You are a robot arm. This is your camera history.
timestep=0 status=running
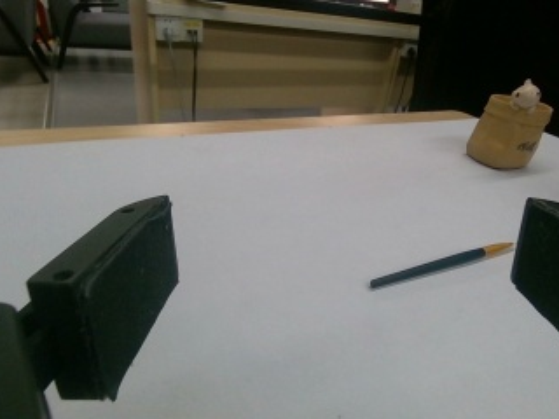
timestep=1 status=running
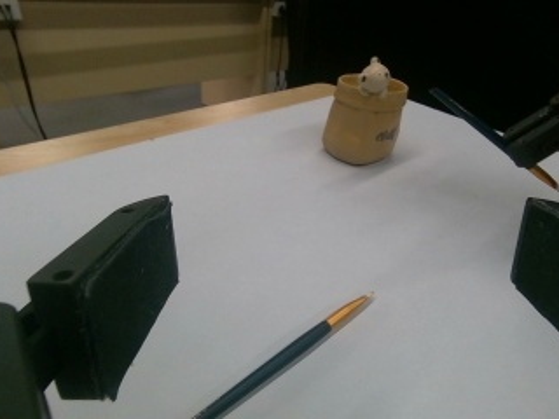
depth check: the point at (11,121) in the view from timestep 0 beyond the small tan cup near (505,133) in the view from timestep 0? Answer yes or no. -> Yes
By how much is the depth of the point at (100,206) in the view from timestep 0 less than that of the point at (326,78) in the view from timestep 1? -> 1209 mm
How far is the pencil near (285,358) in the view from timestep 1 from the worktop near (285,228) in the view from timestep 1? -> About 122 mm
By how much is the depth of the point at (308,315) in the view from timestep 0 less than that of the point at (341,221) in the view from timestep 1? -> 93 mm
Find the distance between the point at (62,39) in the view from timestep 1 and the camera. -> About 1339 mm
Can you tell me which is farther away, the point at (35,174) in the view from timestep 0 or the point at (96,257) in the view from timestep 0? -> The point at (35,174) in the view from timestep 0
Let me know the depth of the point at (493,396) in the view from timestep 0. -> About 184 mm
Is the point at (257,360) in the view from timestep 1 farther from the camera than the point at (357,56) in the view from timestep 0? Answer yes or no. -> No
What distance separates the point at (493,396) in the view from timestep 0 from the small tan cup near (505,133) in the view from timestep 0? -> About 349 mm
